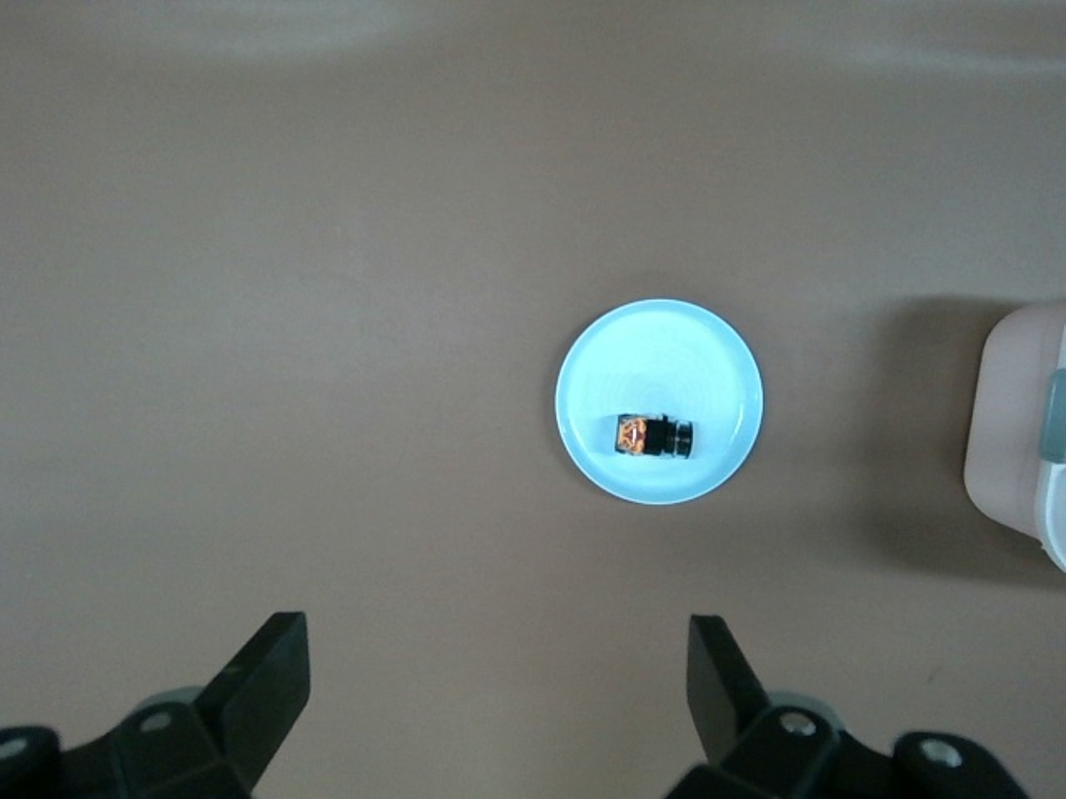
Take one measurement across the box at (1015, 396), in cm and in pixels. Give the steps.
Physical size ≈ 18.2 cm
Endpoints: (1015, 312), (1015, 530)
Apparent size = 530 - 312 = 218 px
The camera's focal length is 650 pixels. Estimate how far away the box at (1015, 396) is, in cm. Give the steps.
Depth = focal length · physical size / apparent size = 650 · 18.2 / 218 = 54.3 cm
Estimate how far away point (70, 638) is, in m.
0.633
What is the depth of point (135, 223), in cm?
60.8
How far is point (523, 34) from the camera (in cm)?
58.5
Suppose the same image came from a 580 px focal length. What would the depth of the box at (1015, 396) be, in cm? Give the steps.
Depth = focal length · physical size / apparent size = 580 · 18.2 / 218 = 48.4 cm
